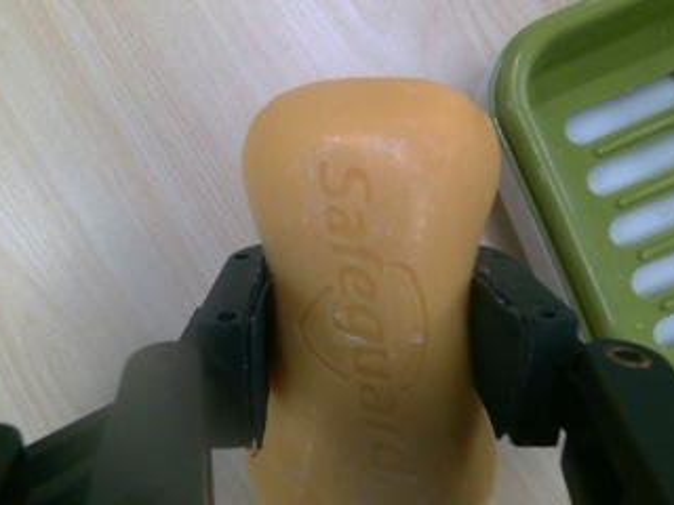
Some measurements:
depth order pixel (x=569, y=268) vs pixel (x=104, y=240) - farther: Pixel (x=104, y=240)
pixel (x=253, y=344) z-depth: 7.3 cm
viewer distance to pixel (x=268, y=22): 15.6 cm
pixel (x=624, y=186) distance from viewpoint: 14.4 cm
camera-to-pixel (x=664, y=78) distance: 14.2 cm
Euclidean pixel (x=624, y=186)–pixel (x=51, y=228): 19.4 cm
